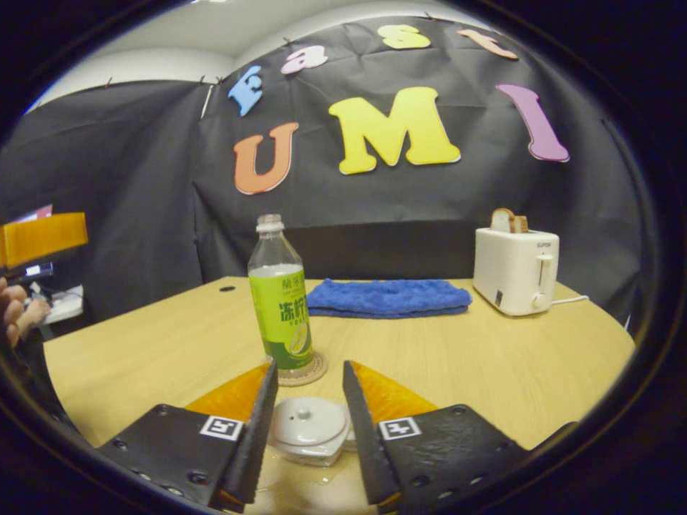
1. depth of the round coaster at [314, 368]
249 millimeters
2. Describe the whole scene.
A gripper with black and orange fingers reaches over a light wooden table holding a green-labelled bottle on a round coaster, a folded blue towel, a white toaster with bread in it and a small white round-topped object. Behind the table hangs a black cloth backdrop with colourful letters reading "Fast UMI". Part of a person's hand and an orange object are visible at the left edge.
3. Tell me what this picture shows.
It shows a wide-angle view past a gripper's two fingers of a tabletop with a bottle, a blue towel and a toaster in front of a black backdrop with colourful letters.
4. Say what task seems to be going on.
The open gripper seems to be positioned to handle something on the table, though the exact task isn't clear.
